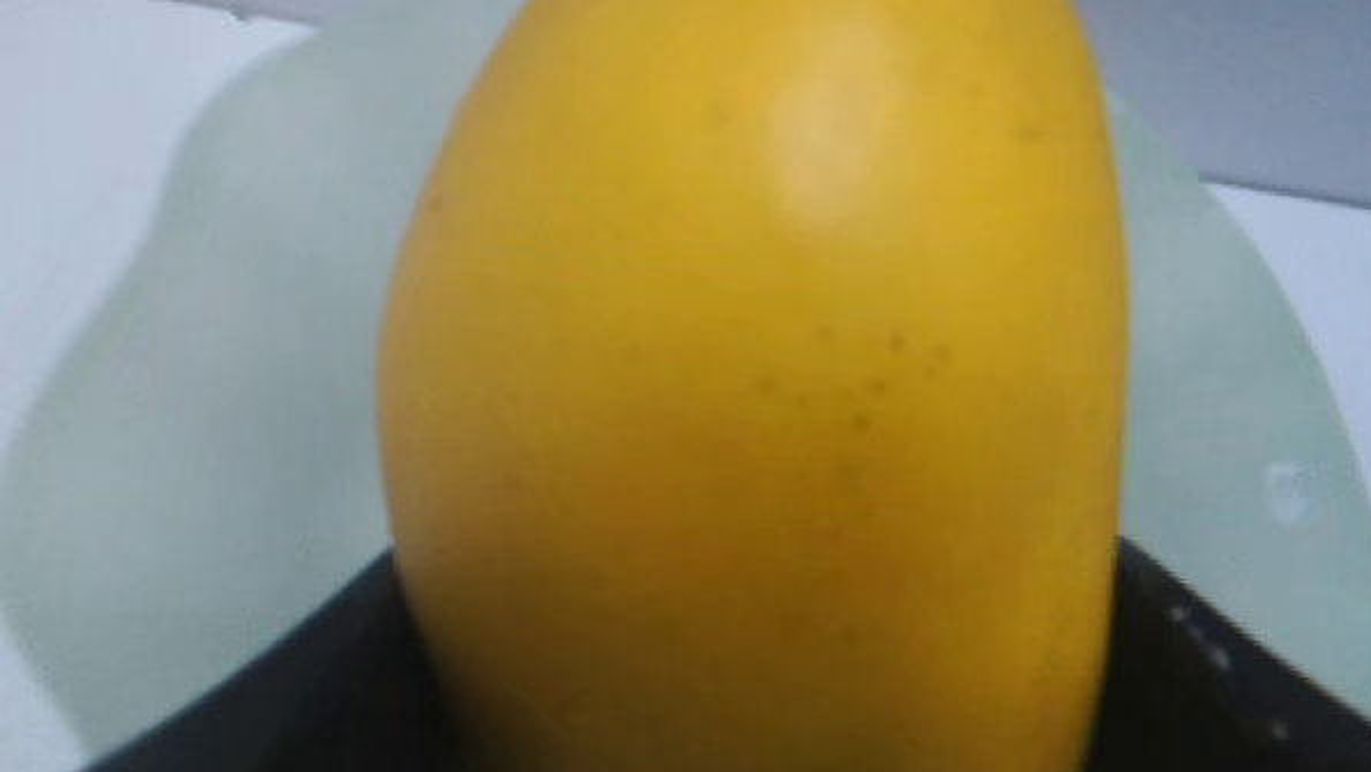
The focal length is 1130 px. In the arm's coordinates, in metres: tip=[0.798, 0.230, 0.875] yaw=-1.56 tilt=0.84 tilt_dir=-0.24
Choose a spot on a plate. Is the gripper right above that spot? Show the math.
Plate: pixel (192, 494)
Going straight down, the gripper lands at: (759, 607)
Gap right in the picture ~ -0.074 m
Gap up in the picture ~ 0.031 m
Picture right, in the arm's axes = (cos(yaw), sin(yaw)) = (cos(-1.56), sin(-1.56)) = (0.011, -1.000)
Picture up, in the arm's axes = (-sin(yaw), cos(yaw)) = (1.000, 0.011)
Move = gap right * picture right + gap up * picture up = -0.074 * (0.011, -1.000) + 0.031 * (1.000, 0.011) = (0.030, 0.074) m
Goal = tip + move = (0.798, 0.230) + (0.030, 0.074) = (0.828, 0.304) m
Distance to move = sqrt(0.030**2 + 0.074**2) = 0.080 m
Lined up (within 0.02 m)? 0.080 >= 0.02, so no
